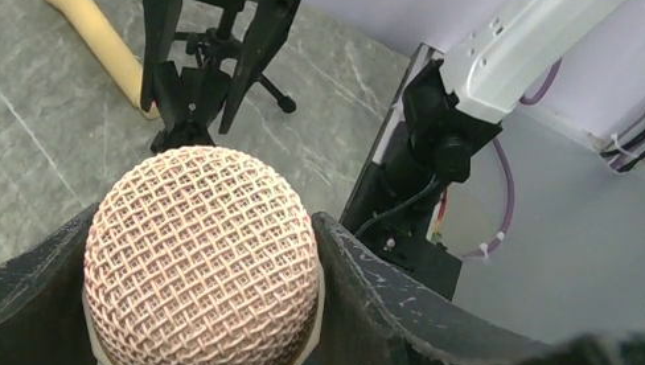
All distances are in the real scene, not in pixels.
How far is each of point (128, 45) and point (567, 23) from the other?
1.429 feet

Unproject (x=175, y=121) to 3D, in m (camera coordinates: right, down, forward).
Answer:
(-0.080, -0.033, 0.299)

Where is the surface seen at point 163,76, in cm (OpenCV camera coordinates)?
(-8.8, -5.9, 30.5)

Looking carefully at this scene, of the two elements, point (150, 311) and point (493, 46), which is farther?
point (493, 46)

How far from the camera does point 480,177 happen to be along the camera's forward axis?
699 millimetres

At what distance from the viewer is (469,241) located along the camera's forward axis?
629 mm

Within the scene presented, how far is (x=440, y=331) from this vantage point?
0.077m

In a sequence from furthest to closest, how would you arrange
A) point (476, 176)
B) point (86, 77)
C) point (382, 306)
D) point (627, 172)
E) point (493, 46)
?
point (627, 172), point (476, 176), point (86, 77), point (493, 46), point (382, 306)

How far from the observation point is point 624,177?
2.665ft

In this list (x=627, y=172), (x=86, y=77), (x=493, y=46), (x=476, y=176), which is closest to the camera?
(x=493, y=46)

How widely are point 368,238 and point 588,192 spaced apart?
0.346 meters

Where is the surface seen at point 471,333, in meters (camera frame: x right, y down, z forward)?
(0.019, 0.019, 0.078)

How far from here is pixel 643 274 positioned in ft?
2.310

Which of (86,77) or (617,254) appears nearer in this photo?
(86,77)

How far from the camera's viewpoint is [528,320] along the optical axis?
0.593 meters

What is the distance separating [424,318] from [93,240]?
0.060 metres

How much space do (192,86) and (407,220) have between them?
34.0 cm

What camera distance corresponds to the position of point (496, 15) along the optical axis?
0.481 metres

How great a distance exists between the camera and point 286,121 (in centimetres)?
64.0

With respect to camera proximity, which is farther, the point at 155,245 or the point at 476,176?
the point at 476,176

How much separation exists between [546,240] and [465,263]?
12.4cm

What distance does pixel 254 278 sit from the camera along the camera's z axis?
0.102 meters
